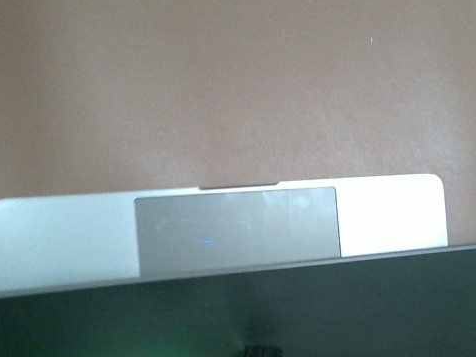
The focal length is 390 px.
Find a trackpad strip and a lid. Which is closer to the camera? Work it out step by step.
Trackpad strip: at (236, 229), depth ≈ 26.0 cm
Lid: at (385, 331), depth ≈ 19.5 cm
Depths: 19.5 < 26.0
Answer: lid
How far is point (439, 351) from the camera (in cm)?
21.2
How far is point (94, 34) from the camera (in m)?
0.253
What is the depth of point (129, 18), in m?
0.258
